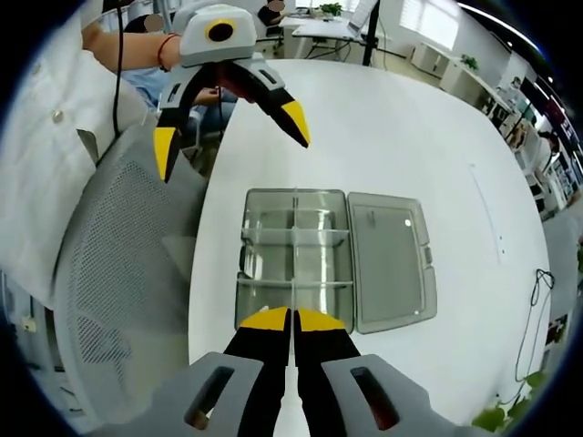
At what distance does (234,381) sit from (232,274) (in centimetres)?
19.0

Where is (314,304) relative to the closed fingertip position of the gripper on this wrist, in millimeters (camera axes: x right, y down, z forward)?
(22, 33, 84)

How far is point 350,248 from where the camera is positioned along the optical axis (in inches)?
7.84

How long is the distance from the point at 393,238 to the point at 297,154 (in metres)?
0.196

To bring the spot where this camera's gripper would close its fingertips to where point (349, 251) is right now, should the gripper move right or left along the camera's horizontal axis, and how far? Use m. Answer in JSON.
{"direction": "right", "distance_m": 0.058}

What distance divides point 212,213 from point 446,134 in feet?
1.917

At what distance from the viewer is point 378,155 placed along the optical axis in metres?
0.304

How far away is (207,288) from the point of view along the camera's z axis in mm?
218

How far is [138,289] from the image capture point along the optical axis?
17.4 centimetres

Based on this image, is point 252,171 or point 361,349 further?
point 252,171

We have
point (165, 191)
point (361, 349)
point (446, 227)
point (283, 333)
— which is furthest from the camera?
point (446, 227)

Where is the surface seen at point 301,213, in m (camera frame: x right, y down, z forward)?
(0.012, -0.013, 0.255)

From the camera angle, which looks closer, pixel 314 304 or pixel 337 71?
pixel 314 304

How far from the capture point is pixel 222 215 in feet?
0.847

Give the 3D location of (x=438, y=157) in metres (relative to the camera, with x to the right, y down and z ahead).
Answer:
(0.317, -0.141, 0.311)

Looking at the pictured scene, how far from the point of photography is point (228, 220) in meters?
0.255

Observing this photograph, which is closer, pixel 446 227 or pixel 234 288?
pixel 234 288

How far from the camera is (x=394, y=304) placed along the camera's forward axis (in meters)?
0.185

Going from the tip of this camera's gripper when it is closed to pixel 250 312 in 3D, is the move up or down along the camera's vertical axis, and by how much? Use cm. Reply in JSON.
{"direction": "down", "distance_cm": 4.2}

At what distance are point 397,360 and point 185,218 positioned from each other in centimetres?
35.6

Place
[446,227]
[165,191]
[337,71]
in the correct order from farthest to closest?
[337,71]
[446,227]
[165,191]

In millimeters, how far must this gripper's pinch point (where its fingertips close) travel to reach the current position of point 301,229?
90

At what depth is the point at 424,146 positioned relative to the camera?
0.323 m

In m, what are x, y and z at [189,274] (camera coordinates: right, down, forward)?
(-0.150, 0.075, 0.245)

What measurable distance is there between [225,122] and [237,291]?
0.829 m

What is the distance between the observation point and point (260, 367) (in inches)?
2.02

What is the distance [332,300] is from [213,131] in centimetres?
92.0
